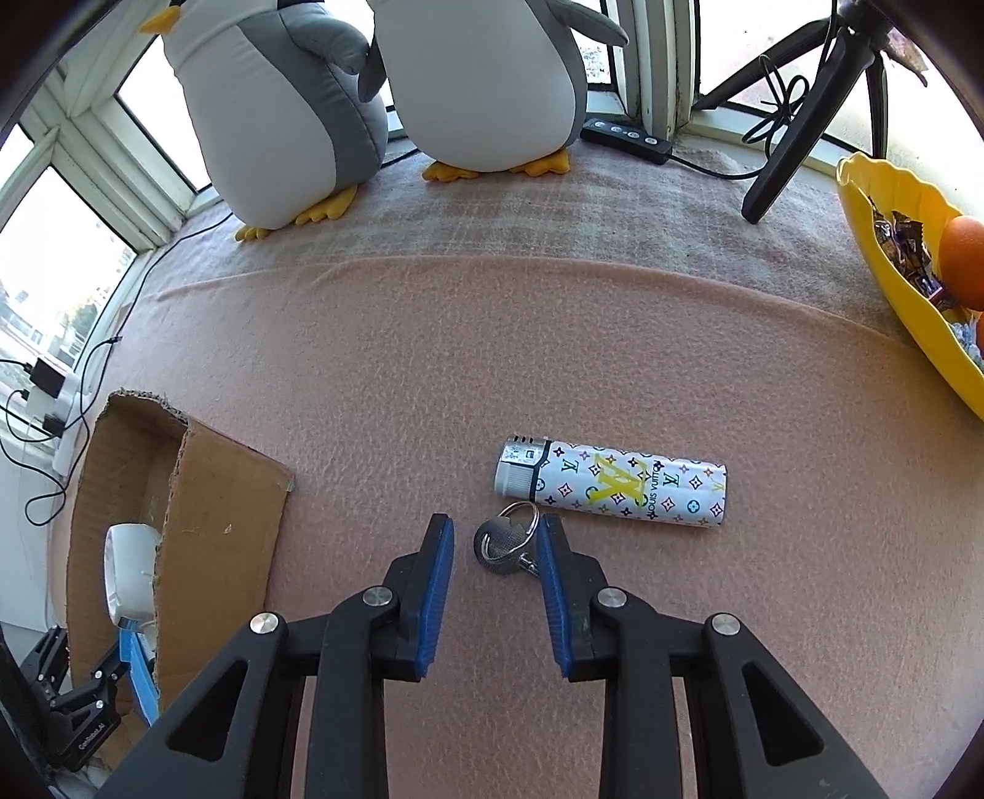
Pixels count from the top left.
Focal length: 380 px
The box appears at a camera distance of 11.1 centimeters.
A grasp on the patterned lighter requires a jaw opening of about 2.2 centimeters.
